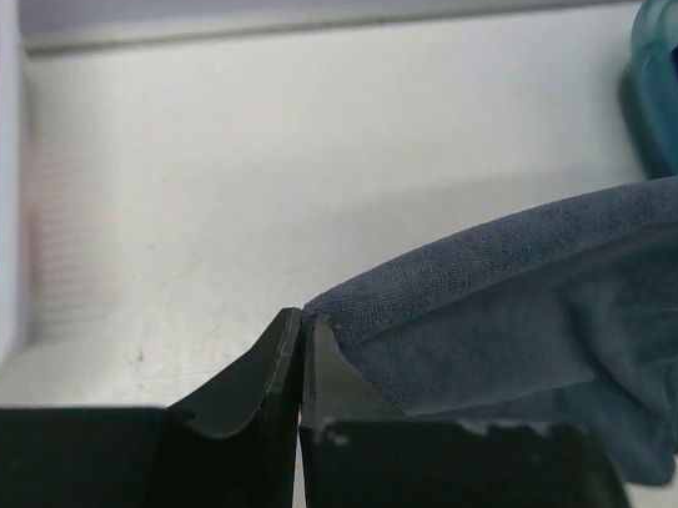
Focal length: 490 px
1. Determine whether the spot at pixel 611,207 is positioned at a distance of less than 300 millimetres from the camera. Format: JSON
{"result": true}
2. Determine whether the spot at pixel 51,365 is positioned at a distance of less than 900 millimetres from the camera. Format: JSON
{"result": true}
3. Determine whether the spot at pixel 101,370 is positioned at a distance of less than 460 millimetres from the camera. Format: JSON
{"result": true}
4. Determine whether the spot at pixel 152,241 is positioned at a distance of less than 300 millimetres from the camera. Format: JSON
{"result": false}
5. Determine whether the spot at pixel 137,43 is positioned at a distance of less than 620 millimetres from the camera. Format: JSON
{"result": true}
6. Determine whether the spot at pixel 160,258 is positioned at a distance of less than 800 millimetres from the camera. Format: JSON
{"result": true}
